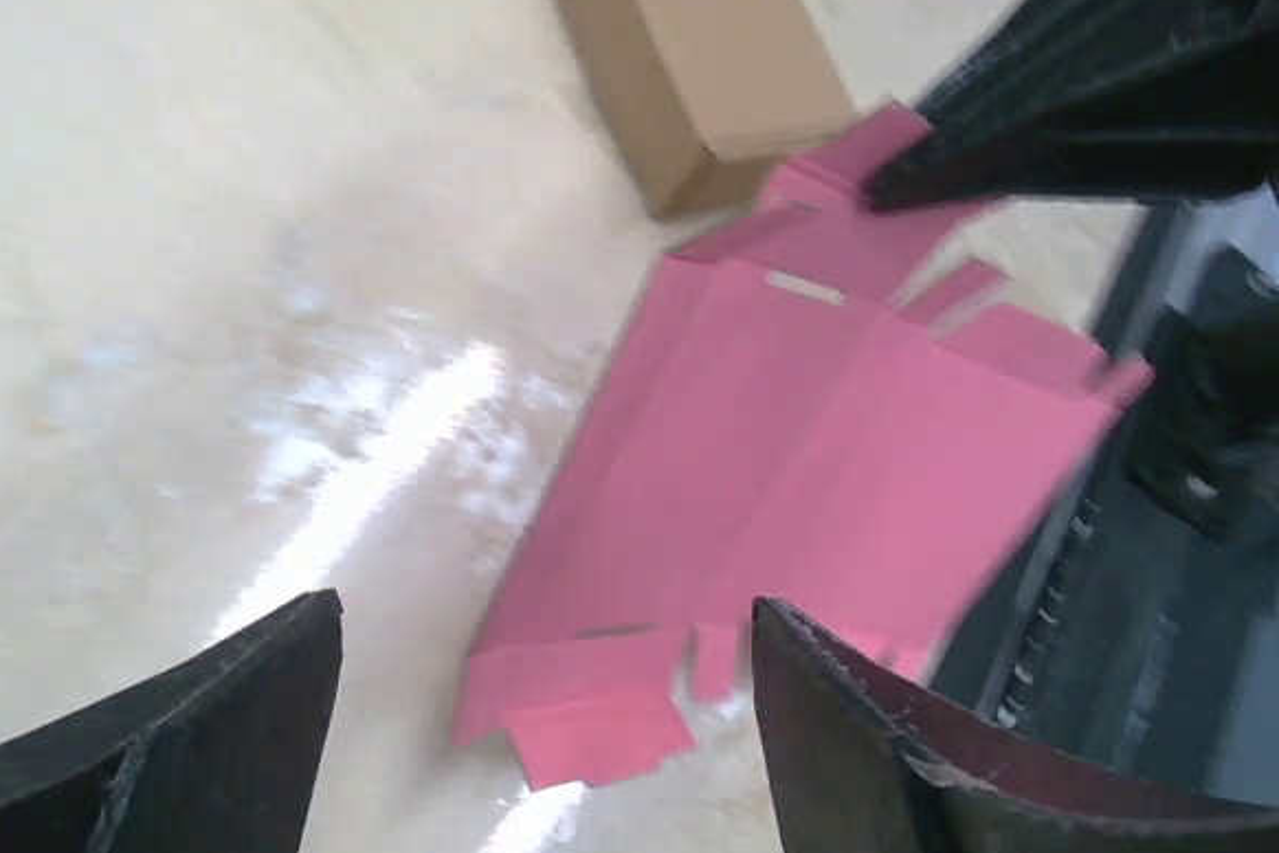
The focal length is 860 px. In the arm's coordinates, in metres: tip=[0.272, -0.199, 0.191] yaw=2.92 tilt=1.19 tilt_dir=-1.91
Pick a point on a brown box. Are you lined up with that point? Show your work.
Brown box: pixel (710, 69)
Where the gripper would land, going straight down: (423, 691)
Gap right in the picture ≈ 0.102 m
Gap up in the picture ≈ 0.263 m
Picture right, in the arm's axes = (cos(yaw), sin(yaw)) = (cos(2.92), sin(2.92)) = (-0.976, 0.220)
Picture up, in the arm's axes = (-sin(yaw), cos(yaw)) = (-0.220, -0.976)
Move = gap right · picture right + gap up · picture up = 0.102 · (-0.976, 0.220) + 0.263 · (-0.220, -0.976) = (-0.157, -0.234) m
Goal = tip + move = (0.272, -0.199) + (-0.157, -0.234) = (0.115, -0.433) m
Length of the move = √((-0.157)² + (-0.234)²) = 0.282 m
Lined up (within 0.02 m)? 0.282 ≥ 0.02, so no
